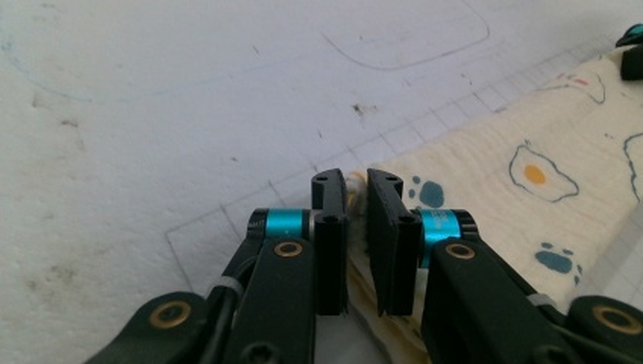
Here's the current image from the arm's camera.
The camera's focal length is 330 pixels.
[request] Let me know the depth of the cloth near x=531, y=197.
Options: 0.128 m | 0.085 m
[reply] 0.128 m
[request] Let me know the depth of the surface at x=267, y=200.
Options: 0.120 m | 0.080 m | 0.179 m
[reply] 0.120 m
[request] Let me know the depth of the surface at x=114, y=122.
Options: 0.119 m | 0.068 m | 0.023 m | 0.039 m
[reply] 0.119 m
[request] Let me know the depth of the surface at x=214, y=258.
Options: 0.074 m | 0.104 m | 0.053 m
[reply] 0.104 m
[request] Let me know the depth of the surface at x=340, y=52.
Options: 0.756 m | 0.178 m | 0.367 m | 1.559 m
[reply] 0.178 m
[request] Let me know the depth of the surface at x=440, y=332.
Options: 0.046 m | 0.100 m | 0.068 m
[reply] 0.068 m
